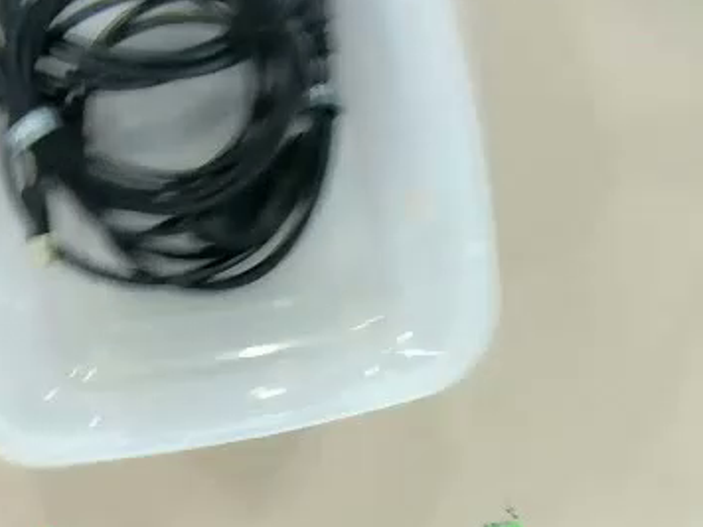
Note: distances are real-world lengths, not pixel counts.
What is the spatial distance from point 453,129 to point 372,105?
0.391ft

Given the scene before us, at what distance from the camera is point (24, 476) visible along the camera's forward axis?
0.340m

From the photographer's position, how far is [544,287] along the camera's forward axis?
392 mm

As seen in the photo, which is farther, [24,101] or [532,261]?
[532,261]

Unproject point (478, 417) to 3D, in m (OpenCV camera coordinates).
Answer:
(0.070, 0.082, 0.380)

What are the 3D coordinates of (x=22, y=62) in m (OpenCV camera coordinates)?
(-0.138, -0.091, 0.278)

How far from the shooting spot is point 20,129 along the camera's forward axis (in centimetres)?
27.0

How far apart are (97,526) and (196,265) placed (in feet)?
0.490

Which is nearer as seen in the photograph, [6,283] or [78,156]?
[78,156]

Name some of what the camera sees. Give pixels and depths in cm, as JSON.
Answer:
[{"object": "bin", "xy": [437, 192], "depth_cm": 28.0}]

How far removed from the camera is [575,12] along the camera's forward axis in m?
0.411

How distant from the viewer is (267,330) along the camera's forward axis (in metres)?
0.365

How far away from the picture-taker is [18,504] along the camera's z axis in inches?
13.31

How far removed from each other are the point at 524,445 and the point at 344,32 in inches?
9.73

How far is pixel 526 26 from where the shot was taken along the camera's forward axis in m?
0.405

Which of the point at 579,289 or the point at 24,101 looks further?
the point at 579,289

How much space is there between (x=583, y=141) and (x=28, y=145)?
299 millimetres

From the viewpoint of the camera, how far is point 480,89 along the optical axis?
1.302 ft
